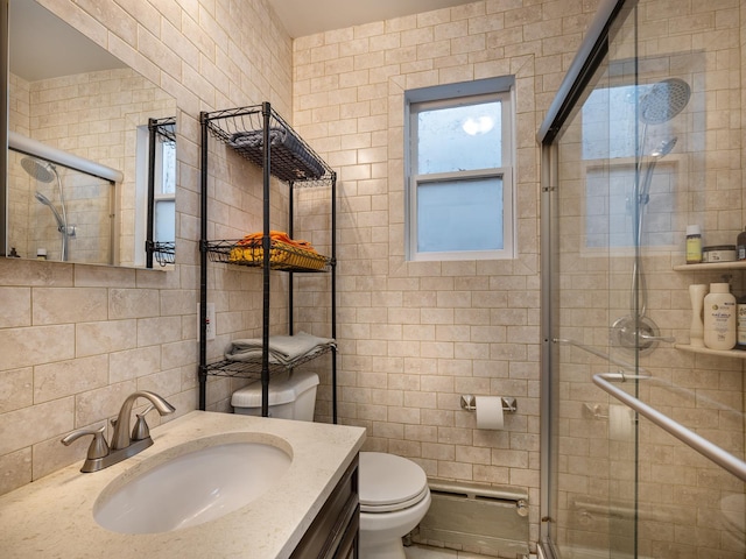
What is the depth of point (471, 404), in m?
1.62
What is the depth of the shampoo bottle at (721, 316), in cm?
69.0
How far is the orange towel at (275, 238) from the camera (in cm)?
125.9
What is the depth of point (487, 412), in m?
1.57
